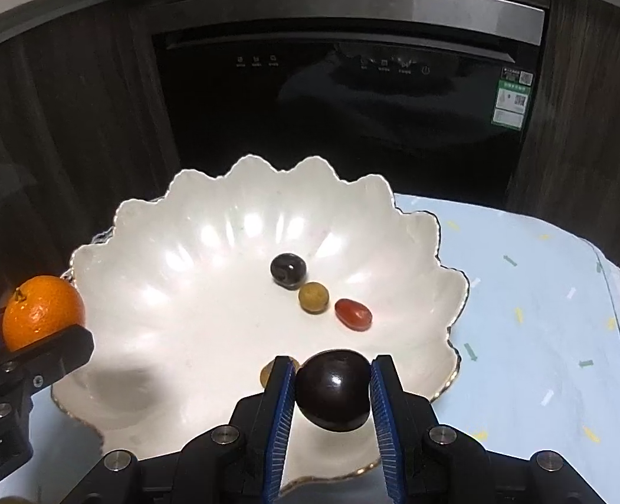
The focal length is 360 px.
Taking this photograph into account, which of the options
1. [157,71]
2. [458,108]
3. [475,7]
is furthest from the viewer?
[157,71]

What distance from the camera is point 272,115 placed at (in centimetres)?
54.2

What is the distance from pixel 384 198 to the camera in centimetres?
28.5

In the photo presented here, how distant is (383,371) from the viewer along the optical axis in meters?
0.10

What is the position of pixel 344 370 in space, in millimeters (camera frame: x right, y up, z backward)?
(11, -39, -115)

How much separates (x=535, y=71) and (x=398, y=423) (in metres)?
0.46

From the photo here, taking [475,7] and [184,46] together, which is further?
[184,46]

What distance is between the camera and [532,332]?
0.24 meters

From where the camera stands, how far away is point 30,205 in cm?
40.8

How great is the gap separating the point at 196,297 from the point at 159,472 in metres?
0.24

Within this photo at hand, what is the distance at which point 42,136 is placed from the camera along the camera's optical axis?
400mm

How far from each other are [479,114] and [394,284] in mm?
308

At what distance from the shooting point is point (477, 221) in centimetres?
34.5

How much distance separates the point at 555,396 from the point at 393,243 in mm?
173

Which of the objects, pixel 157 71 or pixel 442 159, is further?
pixel 157 71

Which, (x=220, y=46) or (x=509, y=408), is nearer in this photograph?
(x=509, y=408)

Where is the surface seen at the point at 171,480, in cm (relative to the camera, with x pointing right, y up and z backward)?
(-3.0, -4.8, -6.2)

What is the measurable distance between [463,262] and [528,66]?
28.2 cm

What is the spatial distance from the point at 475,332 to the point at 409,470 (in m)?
0.22

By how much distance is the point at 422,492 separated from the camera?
0.190ft

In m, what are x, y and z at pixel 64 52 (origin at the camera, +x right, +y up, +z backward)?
(-0.368, 0.299, -0.386)

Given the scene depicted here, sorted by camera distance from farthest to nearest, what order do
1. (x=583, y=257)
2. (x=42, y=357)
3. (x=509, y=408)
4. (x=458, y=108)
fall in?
1. (x=458, y=108)
2. (x=583, y=257)
3. (x=509, y=408)
4. (x=42, y=357)

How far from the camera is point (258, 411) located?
0.285ft
